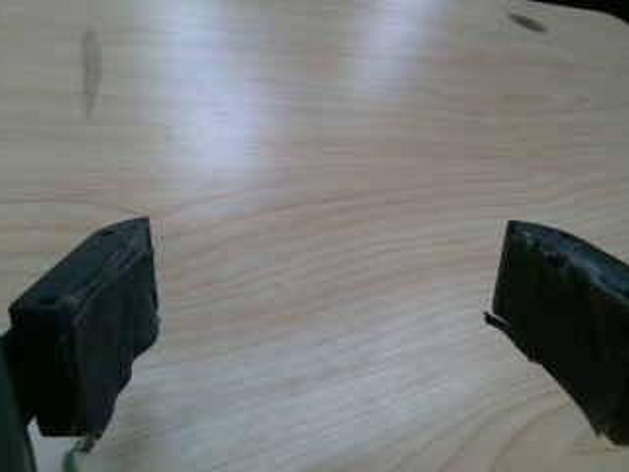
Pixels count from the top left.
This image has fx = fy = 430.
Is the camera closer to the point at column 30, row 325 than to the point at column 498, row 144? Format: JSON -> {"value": true}
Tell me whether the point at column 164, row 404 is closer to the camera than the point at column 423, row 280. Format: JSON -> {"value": true}
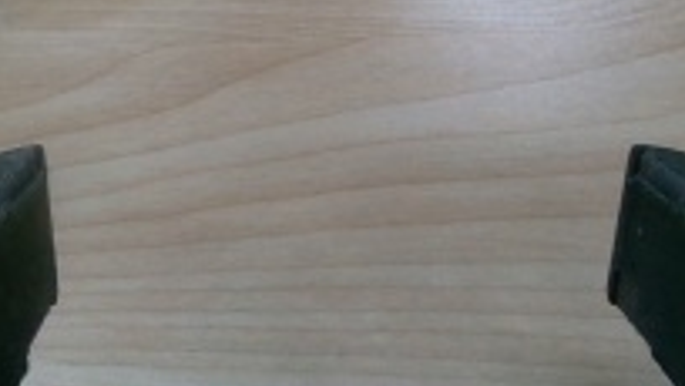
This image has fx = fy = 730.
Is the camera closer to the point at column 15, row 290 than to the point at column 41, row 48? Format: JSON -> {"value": true}
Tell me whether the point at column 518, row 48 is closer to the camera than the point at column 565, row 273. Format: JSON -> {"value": false}
